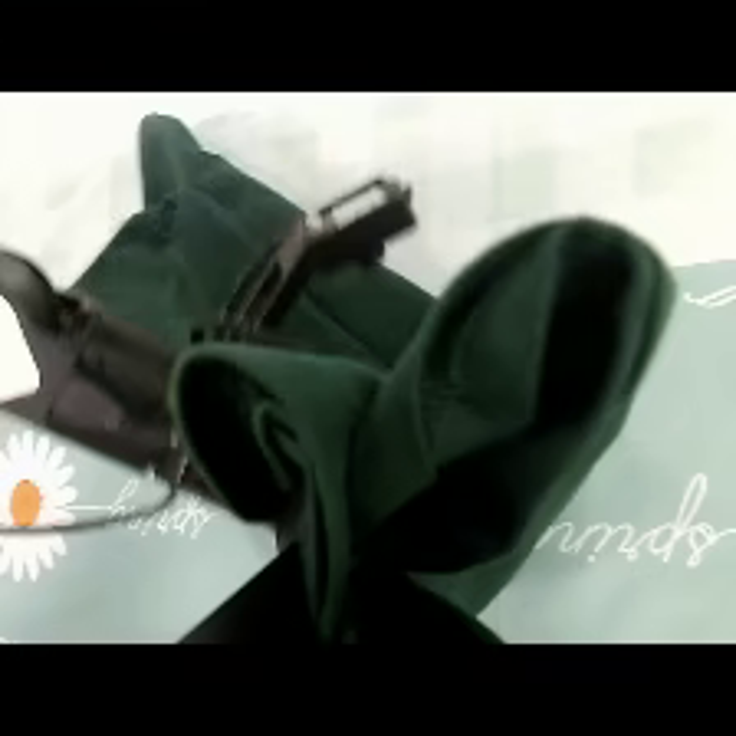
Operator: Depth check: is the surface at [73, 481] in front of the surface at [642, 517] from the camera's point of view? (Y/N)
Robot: N
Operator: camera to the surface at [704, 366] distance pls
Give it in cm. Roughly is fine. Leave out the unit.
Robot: 38
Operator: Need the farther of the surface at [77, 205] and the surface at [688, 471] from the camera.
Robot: surface at [77, 205]
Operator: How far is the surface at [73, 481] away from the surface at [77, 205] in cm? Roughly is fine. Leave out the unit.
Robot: 22
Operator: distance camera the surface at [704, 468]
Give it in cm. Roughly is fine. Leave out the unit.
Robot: 37
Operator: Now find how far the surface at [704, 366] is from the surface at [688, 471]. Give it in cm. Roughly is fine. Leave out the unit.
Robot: 5
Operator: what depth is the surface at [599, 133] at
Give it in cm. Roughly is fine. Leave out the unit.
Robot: 42
